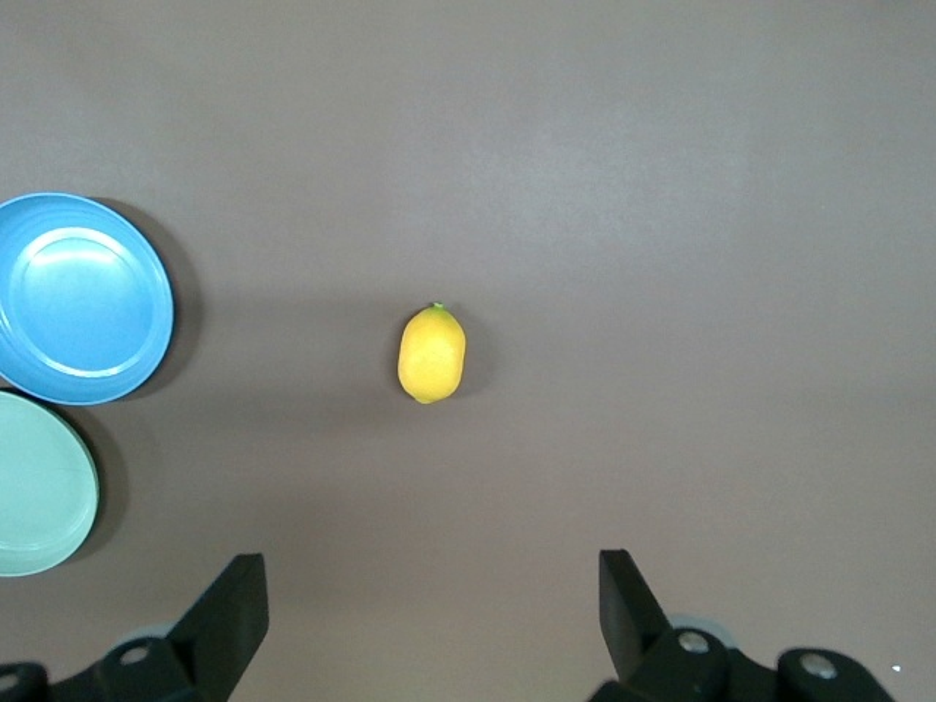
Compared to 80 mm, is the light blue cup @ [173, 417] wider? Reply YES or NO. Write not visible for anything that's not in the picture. not visible
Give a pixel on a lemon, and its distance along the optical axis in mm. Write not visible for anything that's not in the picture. [433, 351], 490 mm
